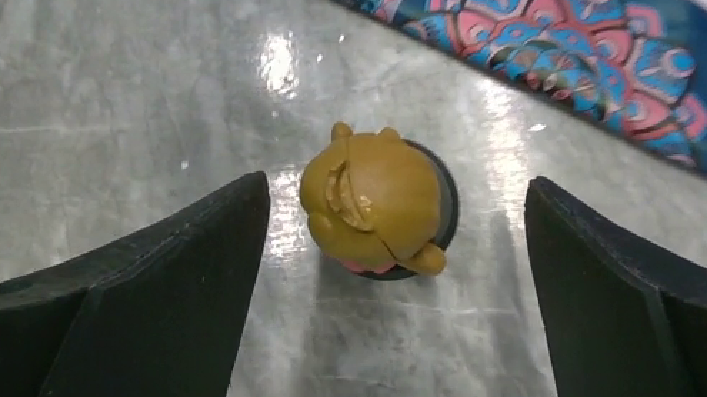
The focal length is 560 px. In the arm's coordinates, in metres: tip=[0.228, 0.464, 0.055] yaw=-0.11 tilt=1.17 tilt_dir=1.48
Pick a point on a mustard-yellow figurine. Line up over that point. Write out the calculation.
Mustard-yellow figurine: pixel (377, 193)
Where the gripper would land: (392, 188)
Offset right in the image ≈ -0.002 m
Offset up in the image ≈ -0.004 m
Image right, in the arm's axes = (cos(yaw), sin(yaw)) = (cos(-0.11), sin(-0.11)) = (0.994, -0.110)
Image up, in the arm's axes = (-sin(yaw), cos(yaw)) = (0.110, 0.994)
Move = offset right × image right + offset up × image up = -0.002 × (0.994, -0.110) + (-0.004) × (0.110, 0.994) = (-0.002, -0.004) m
Target = tip + move = (0.228, 0.464) + (-0.002, -0.004) = (0.226, 0.460) m
Length of the move = √((-0.002)² + (-0.004)²) = 0.004 m
Lined up before moving (within 0.02 m)? 0.004 < 0.02, so yes
